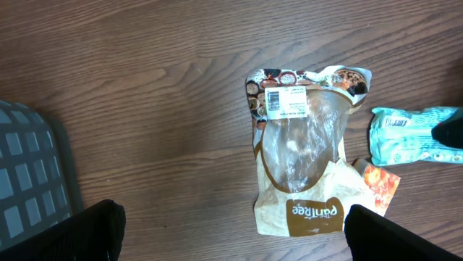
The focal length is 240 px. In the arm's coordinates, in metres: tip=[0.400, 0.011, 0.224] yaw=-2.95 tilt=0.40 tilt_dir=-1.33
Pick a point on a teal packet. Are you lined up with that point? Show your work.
Teal packet: pixel (402, 143)
Spot straight below the gripper: (234, 146)
Error right in the image ≈ 0.213 m
Error up in the image ≈ 0.009 m
Image right, in the arm's axes = (cos(yaw), sin(yaw)) = (cos(-2.95), sin(-2.95)) = (-0.982, -0.190)
Image up, in the arm's axes = (-sin(yaw), cos(yaw)) = (0.190, -0.982)
Move = error right × image right + error up × image up = 0.213 × (-0.982, -0.190) + 0.009 × (0.190, -0.982) = (-0.207, -0.049) m
Goal = tip + move = (0.400, 0.011) + (-0.207, -0.049) = (0.193, -0.038) m
Distance to move = √((-0.207)² + (-0.049)²) = 0.213 m
Lined up (within 0.02 m)? 0.213 ≥ 0.02, so no
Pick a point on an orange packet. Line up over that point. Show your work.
Orange packet: pixel (381, 180)
Spot straight below the gripper: (234, 146)
Error right in the image ≈ 0.186 m
Error up in the image ≈ -0.038 m
Image right, in the arm's axes = (cos(yaw), sin(yaw)) = (cos(-2.95), sin(-2.95)) = (-0.982, -0.190)
Image up, in the arm's axes = (-sin(yaw), cos(yaw)) = (0.190, -0.982)
Move = error right × image right + error up × image up = 0.186 × (-0.982, -0.190) + (-0.038) × (0.190, -0.982) = (-0.190, 0.002) m
Goal = tip + move = (0.400, 0.011) + (-0.190, 0.002) = (0.210, 0.013) m
Distance to move = √((-0.190)² + 0.002²) = 0.190 m
Lined up to begin with (within 0.02 m)? 0.190 ≥ 0.02, so no
